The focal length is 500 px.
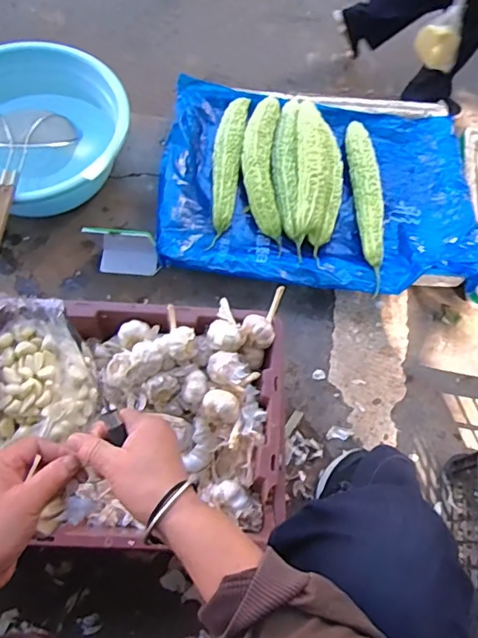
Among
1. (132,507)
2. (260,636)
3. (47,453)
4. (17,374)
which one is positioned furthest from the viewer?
(17,374)

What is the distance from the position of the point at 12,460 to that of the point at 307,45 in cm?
216.4

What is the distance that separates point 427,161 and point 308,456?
0.66m

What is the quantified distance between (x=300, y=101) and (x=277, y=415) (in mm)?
704

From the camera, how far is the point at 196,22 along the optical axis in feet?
6.81

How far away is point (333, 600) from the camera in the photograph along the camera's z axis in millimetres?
337

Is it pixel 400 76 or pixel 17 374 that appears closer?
pixel 17 374

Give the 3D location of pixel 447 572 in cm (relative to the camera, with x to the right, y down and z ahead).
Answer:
(15.4, 18.7, 37.0)

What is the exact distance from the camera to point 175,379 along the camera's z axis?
0.76 metres

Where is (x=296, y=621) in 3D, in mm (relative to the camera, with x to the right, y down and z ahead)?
(38, 201, 332)

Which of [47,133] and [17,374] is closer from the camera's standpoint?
[17,374]

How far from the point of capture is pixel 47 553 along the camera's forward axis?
77.6 cm

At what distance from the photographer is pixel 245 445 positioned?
28.96 inches

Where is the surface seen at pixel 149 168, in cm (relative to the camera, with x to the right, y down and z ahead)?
(-18.9, -31.8, 105.7)

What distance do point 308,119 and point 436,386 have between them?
58.3 cm

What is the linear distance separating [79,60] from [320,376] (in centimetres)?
75.6

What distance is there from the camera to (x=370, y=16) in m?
1.90

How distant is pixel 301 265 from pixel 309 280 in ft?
0.11

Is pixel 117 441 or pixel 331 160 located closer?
pixel 117 441

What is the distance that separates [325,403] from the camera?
2.951 ft

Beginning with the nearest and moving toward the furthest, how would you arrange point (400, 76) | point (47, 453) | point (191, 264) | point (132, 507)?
point (132, 507) < point (47, 453) < point (191, 264) < point (400, 76)

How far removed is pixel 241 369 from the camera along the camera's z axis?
2.435 ft

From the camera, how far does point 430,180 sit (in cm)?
103.3
